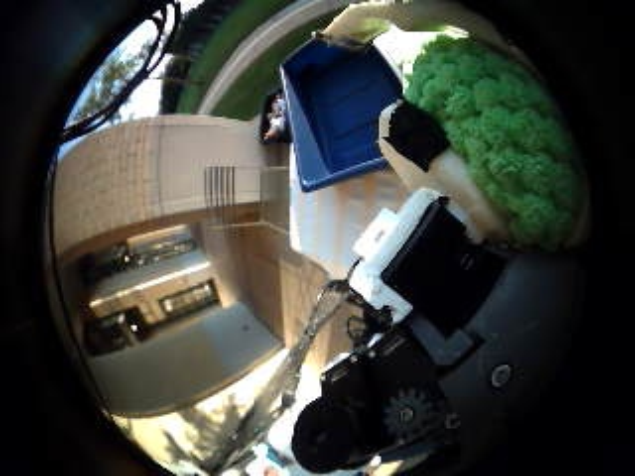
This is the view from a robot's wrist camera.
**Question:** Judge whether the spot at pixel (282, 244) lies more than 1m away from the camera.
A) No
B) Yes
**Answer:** B

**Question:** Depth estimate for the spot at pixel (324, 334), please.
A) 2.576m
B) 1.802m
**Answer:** B

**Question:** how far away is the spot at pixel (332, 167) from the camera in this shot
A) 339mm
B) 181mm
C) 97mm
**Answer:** A

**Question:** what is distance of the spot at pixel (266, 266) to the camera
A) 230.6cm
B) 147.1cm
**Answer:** A

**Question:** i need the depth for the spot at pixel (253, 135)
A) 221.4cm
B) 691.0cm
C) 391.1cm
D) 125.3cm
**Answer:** D

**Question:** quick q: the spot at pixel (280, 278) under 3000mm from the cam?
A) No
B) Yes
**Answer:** B

